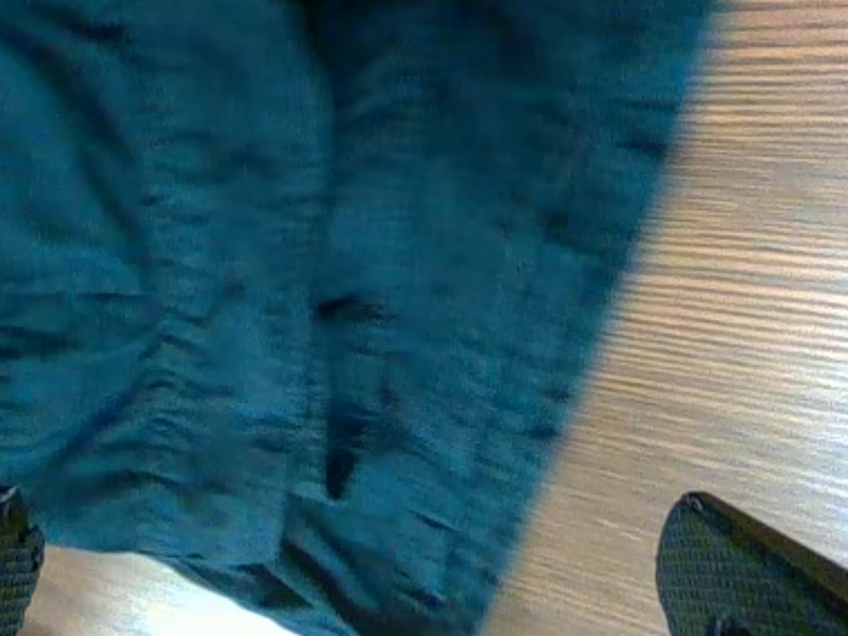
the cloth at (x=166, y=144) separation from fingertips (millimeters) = 106
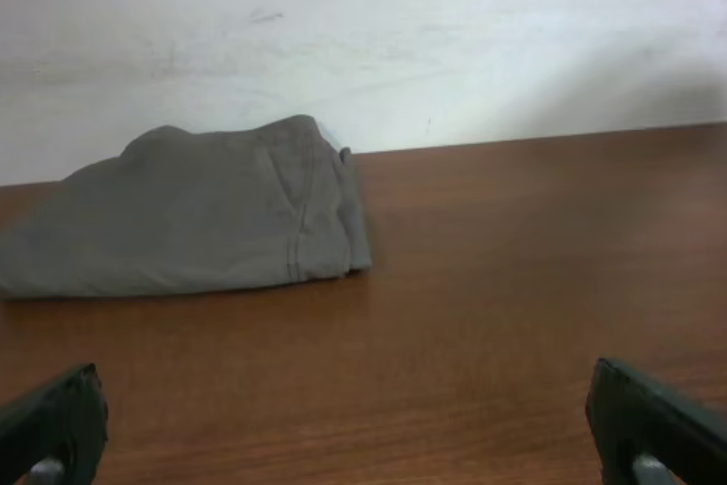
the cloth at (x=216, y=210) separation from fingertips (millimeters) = 387
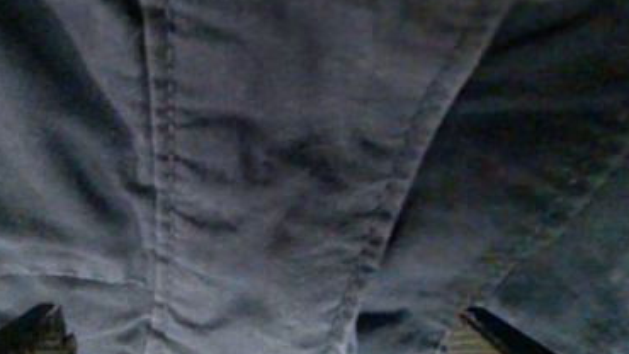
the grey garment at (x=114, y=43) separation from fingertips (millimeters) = 54
